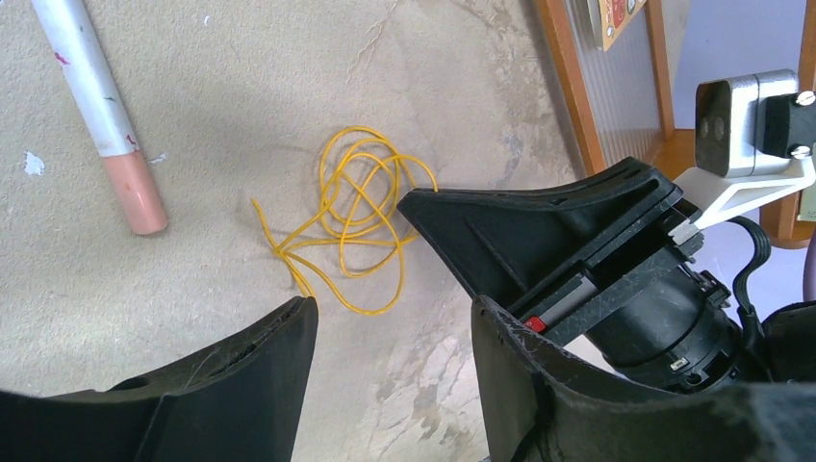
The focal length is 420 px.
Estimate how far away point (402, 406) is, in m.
0.29
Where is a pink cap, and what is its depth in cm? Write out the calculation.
Location: (126, 167)
Edge pixels: (121, 156), (154, 232)
Apparent size = √((154 − 121)² + (232 − 156)²) = 83 px
Real size ≈ 3.0 cm
Depth = focal length × real size / apparent size = 420 × 3.0 / 83 = 15.2 cm
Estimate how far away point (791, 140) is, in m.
0.16
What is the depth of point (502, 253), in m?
0.20
